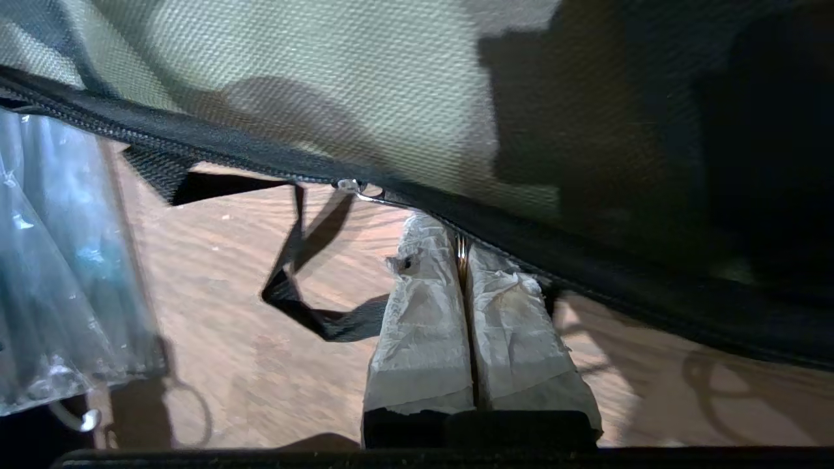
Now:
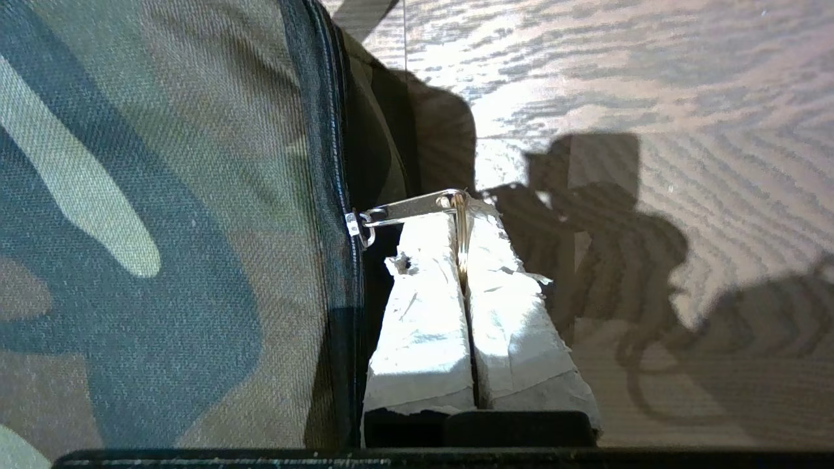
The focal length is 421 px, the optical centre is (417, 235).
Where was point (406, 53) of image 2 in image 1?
out of view
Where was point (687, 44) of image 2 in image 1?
out of view
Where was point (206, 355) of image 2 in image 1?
out of view
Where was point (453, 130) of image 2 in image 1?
out of view
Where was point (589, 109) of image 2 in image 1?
out of view
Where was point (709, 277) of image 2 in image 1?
out of view
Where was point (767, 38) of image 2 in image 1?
out of view
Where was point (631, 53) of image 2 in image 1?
out of view
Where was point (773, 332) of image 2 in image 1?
out of view
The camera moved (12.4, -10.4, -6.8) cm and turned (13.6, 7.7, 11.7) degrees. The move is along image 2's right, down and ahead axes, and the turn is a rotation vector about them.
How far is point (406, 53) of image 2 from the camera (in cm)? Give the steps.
In image 1: out of view, so can't triangulate
Depth ≈ 26.2 cm
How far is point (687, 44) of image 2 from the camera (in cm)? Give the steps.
In image 1: out of view, so can't triangulate
Depth ≈ 23.1 cm
